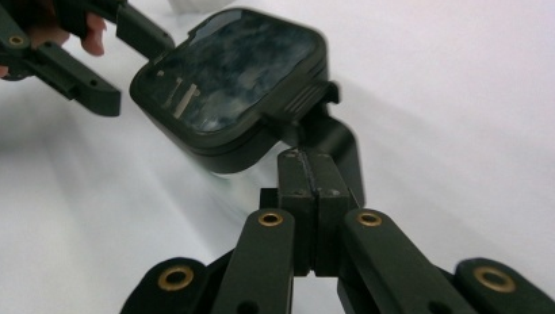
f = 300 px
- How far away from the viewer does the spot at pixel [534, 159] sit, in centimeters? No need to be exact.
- 16 cm.
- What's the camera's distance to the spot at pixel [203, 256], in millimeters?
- I'd say 169 mm.
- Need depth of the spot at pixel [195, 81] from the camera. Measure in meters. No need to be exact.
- About 0.12 m from the camera.
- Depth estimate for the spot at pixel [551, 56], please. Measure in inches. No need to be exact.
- About 8 in.
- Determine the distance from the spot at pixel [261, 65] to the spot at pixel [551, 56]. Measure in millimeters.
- I'd say 209 mm.
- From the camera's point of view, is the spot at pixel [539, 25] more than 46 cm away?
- nope
